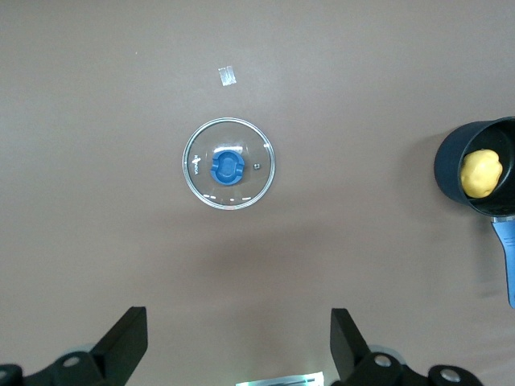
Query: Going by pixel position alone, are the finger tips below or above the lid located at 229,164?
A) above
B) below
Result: B
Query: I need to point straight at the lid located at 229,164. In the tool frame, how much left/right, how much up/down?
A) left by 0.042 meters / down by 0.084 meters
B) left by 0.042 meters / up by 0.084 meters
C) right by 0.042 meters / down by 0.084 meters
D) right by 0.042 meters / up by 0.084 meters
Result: B
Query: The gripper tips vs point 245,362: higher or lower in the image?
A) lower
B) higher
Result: B
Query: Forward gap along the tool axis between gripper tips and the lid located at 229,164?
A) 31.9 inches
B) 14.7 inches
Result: B
